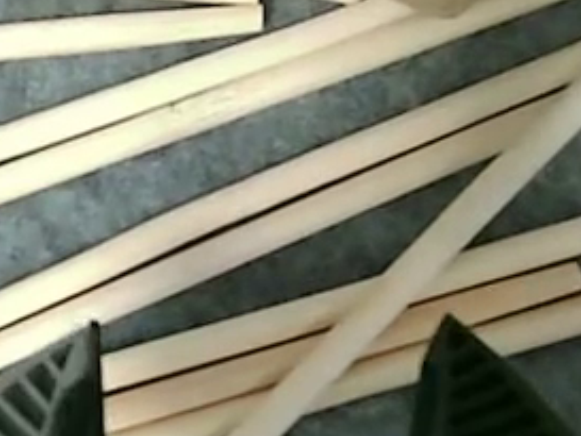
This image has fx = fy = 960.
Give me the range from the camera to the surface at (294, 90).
Roughly 142 millimetres.
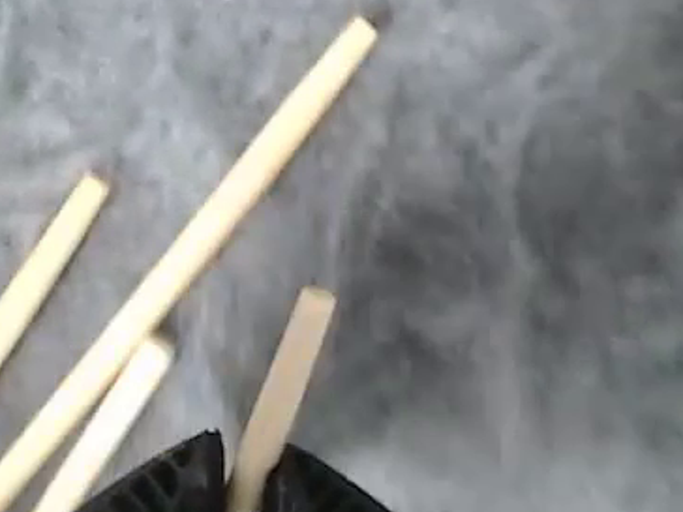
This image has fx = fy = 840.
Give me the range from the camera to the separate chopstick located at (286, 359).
Roughly 133 millimetres.
